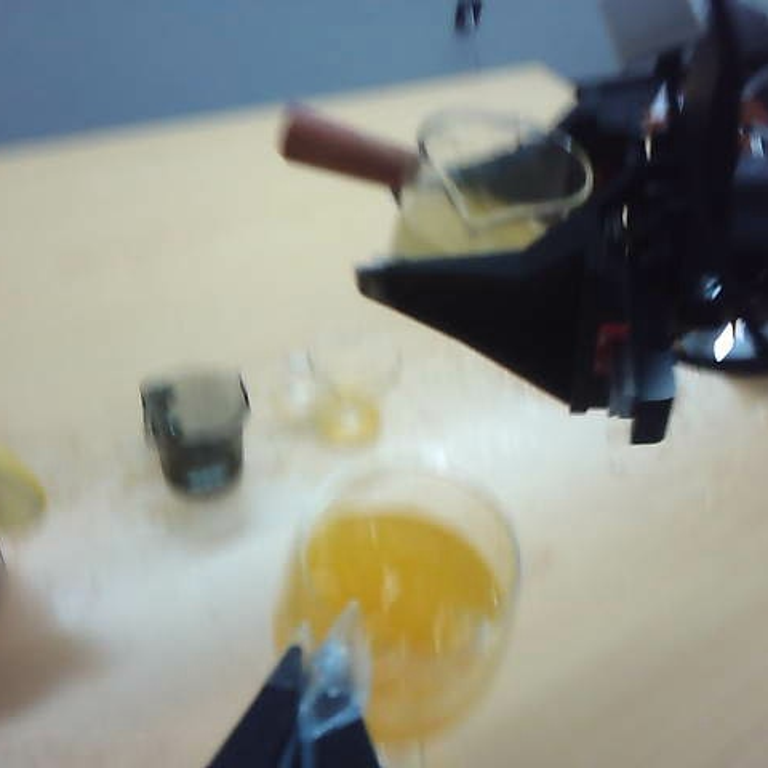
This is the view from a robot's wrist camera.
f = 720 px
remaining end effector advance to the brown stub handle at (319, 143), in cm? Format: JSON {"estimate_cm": 19.6}
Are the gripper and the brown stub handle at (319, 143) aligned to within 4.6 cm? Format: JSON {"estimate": true}
